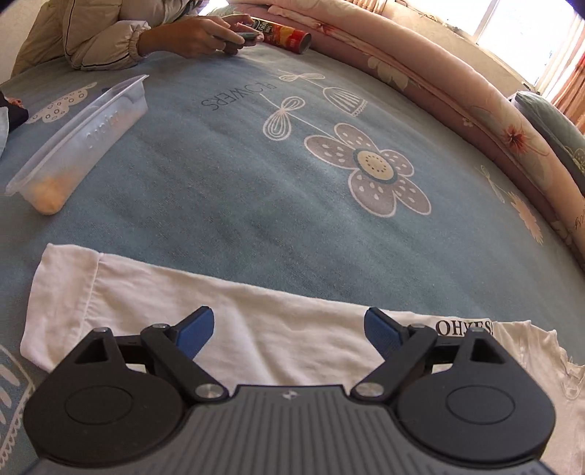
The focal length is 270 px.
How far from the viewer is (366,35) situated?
569mm

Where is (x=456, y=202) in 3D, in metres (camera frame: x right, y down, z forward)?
(0.249, -0.065, 0.348)

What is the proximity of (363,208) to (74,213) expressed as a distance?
0.275 meters

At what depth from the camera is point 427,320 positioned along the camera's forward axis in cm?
21.0

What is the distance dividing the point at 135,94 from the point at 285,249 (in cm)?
23.2

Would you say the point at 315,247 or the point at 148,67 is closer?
the point at 315,247

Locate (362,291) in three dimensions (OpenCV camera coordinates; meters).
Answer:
(0.058, 0.036, 0.211)

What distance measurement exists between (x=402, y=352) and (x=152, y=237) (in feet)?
0.599

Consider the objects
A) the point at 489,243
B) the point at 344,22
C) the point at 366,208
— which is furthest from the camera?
the point at 344,22

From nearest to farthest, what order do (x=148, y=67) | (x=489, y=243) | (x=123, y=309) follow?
(x=123, y=309) < (x=489, y=243) < (x=148, y=67)

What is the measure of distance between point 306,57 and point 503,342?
711 mm

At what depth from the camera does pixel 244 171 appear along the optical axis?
0.821 feet

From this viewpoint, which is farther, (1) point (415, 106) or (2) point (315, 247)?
(1) point (415, 106)

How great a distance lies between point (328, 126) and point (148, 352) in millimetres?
357

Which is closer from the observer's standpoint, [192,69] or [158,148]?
[158,148]

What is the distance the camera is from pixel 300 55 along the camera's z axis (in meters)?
0.570

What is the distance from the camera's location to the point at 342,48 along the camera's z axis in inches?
24.29

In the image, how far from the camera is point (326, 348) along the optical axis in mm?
174

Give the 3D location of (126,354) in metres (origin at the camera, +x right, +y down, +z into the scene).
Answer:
(-0.060, 0.040, 0.082)

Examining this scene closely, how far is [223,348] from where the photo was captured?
158 millimetres

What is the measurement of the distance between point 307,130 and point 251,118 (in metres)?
0.073

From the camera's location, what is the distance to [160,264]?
0.588ft

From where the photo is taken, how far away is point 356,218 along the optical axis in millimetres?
259
